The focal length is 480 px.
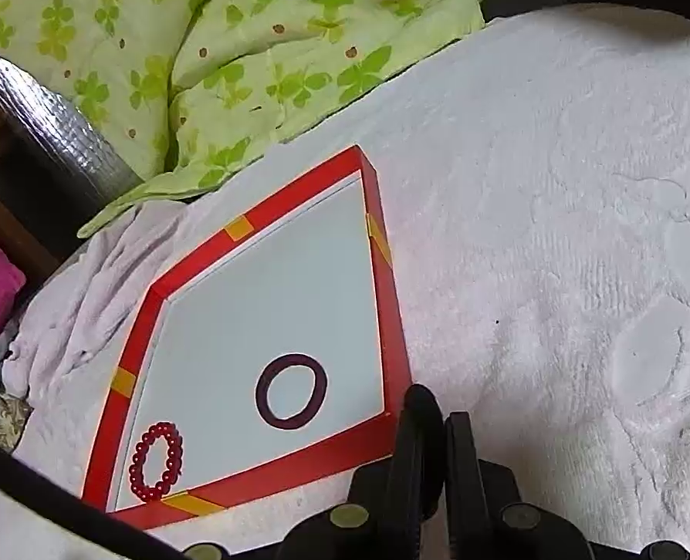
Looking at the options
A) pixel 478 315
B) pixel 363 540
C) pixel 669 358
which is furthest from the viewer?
pixel 478 315

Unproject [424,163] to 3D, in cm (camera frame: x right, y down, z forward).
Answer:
(6.3, -9.4, 37.3)

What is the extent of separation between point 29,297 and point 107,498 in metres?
0.763

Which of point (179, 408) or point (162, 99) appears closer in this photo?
point (179, 408)

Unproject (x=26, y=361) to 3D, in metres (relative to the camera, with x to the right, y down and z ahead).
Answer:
(-0.576, 0.133, 0.699)

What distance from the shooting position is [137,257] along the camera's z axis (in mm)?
640

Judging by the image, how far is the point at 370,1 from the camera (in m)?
0.712

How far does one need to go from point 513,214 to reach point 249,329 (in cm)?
20.1

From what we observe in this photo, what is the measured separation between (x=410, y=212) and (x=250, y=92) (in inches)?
22.07

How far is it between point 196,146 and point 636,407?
2.754 ft

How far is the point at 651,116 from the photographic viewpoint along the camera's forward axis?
0.844ft

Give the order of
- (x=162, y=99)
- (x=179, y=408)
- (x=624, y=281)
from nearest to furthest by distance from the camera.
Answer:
1. (x=624, y=281)
2. (x=179, y=408)
3. (x=162, y=99)

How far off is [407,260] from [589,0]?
895 mm

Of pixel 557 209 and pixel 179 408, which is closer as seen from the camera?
pixel 557 209

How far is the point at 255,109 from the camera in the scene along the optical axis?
75.5 cm

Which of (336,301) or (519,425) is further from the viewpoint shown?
(336,301)

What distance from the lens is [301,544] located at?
0.071 meters

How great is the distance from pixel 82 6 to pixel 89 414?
2.669 feet

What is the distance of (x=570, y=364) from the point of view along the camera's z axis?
0.188 m

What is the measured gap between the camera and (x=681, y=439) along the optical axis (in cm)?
13.5

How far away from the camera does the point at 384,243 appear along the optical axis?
0.315 m

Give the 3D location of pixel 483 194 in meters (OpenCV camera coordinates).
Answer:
(0.091, -0.057, 0.302)

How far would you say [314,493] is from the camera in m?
0.220
